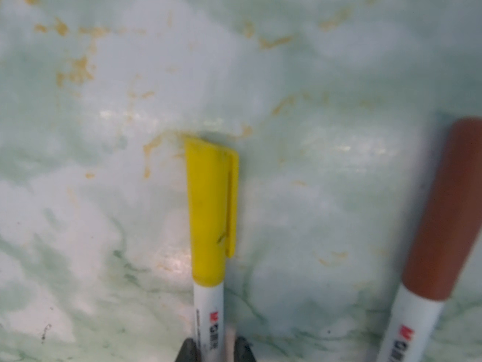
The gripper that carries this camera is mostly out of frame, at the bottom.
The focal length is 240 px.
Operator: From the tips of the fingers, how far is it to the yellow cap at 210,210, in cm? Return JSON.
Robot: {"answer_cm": 5.8}
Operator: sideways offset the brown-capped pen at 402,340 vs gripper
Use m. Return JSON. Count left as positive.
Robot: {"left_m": -0.055}
